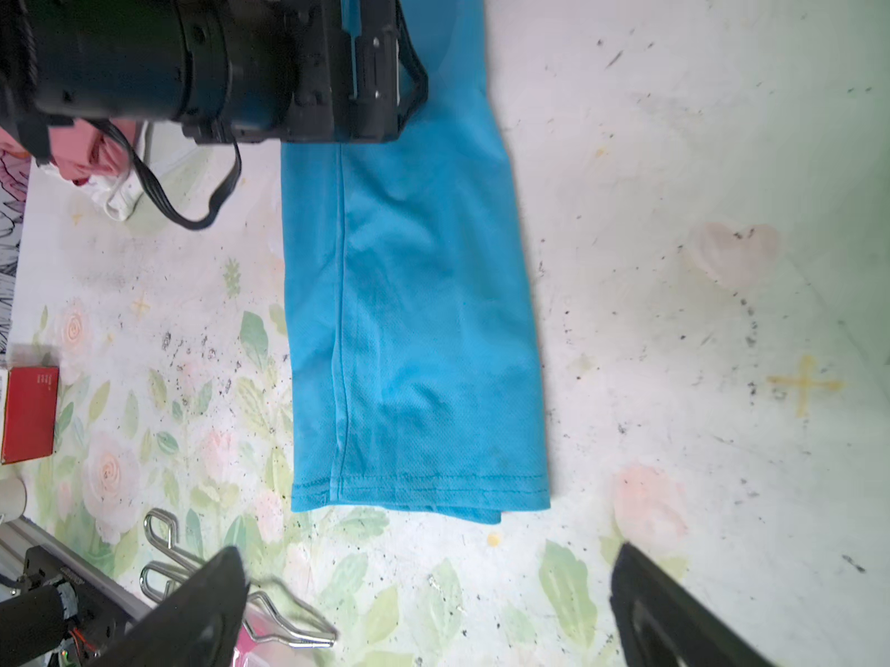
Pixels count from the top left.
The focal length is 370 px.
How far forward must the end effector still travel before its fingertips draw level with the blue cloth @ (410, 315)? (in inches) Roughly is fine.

7

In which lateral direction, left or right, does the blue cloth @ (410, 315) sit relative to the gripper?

left

